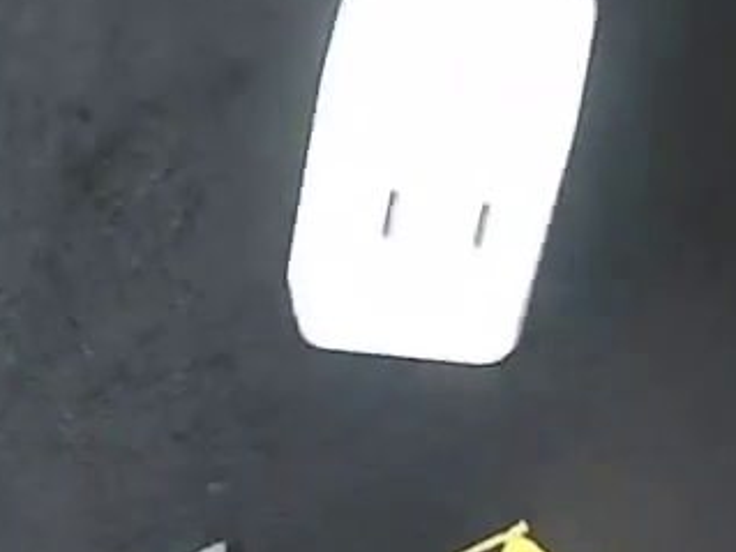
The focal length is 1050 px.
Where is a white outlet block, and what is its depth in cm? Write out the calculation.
Position in the image: (462, 45)
Opposite edges: (317, 99), (568, 150)
Apparent size = √((568 - 317)² + (150 - 99)²) = 256 px
Real size ≈ 3.7 cm
Depth = focal length · real size / apparent size = 1050 · 3.7 / 256 = 15.2 cm
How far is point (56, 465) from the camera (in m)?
0.170
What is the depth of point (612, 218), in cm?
15.6
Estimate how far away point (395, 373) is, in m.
0.167
